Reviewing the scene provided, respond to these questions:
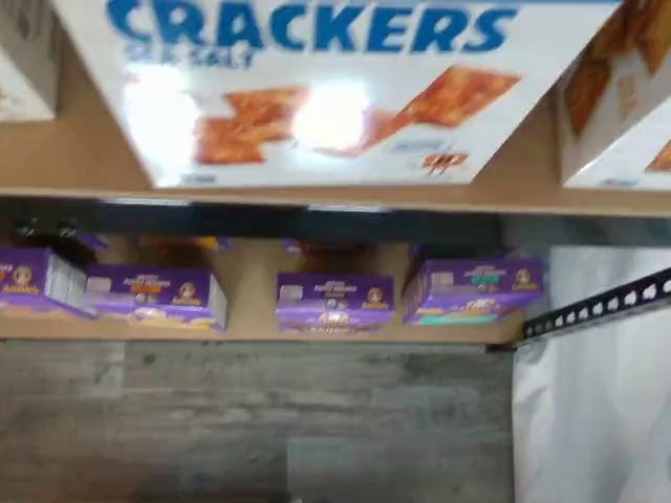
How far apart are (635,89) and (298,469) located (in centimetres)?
83.1

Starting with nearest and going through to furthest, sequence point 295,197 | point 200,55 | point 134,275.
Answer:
point 200,55 → point 295,197 → point 134,275

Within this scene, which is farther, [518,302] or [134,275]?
[518,302]

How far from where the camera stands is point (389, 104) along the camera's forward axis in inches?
8.14

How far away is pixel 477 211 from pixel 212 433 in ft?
2.50

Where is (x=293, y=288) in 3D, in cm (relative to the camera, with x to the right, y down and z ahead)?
(-6.0, 3.0, 73.2)

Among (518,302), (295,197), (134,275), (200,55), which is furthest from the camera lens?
(518,302)

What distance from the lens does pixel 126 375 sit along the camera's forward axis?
96.4 cm

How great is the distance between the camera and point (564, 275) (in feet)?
3.17

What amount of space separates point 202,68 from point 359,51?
0.04m

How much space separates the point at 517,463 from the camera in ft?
3.12

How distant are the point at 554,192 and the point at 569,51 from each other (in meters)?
0.12

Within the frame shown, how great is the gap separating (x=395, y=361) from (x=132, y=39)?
2.832 ft

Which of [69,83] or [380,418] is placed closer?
[69,83]

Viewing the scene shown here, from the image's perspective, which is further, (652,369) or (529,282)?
(652,369)

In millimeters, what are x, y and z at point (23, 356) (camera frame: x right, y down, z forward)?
(-484, 142, 960)

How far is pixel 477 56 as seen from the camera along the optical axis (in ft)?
0.59

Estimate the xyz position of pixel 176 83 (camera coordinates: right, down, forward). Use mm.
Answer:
(-50, -54, 191)

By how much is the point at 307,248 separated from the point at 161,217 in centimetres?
60.1

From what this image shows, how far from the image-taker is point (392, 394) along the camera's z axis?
0.98 meters

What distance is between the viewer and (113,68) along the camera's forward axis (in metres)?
0.18

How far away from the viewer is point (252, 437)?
95.6cm

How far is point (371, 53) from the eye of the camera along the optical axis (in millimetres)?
178
